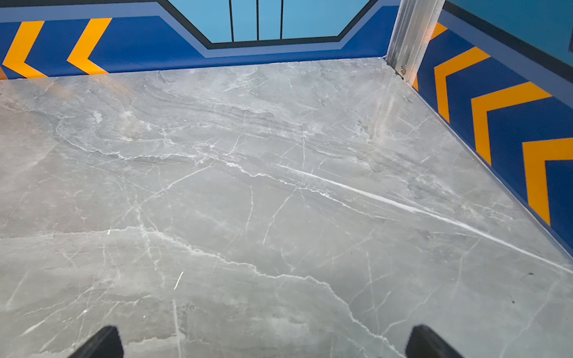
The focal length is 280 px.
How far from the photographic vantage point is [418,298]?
19.1 centimetres

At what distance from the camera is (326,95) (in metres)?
0.35

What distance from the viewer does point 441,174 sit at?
269mm

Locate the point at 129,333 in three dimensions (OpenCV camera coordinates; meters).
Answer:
(-0.095, 0.087, 0.164)

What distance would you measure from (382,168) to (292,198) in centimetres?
9.3

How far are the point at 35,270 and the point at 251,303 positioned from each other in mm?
150

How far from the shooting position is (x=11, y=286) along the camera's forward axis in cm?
17.5

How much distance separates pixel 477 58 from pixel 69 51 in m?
0.53

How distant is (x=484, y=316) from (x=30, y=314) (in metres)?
0.28

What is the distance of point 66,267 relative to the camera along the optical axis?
0.613 feet

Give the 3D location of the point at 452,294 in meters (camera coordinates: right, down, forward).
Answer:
(0.109, 0.072, 0.194)

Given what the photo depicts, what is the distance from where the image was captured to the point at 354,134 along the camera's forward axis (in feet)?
0.99

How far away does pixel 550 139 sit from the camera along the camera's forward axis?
0.939 ft

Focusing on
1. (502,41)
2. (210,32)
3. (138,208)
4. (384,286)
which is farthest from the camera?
(210,32)

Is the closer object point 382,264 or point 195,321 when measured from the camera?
point 195,321

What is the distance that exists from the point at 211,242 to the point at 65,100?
0.27 m

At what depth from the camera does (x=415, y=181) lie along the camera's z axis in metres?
0.26

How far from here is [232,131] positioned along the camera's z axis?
29.6cm

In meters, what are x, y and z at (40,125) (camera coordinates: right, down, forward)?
(-0.264, -0.054, 0.288)

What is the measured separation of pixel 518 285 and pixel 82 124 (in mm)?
408

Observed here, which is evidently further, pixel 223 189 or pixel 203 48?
pixel 203 48

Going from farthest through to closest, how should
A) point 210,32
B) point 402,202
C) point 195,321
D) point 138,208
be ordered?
point 210,32, point 402,202, point 138,208, point 195,321

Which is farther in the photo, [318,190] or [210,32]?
[210,32]
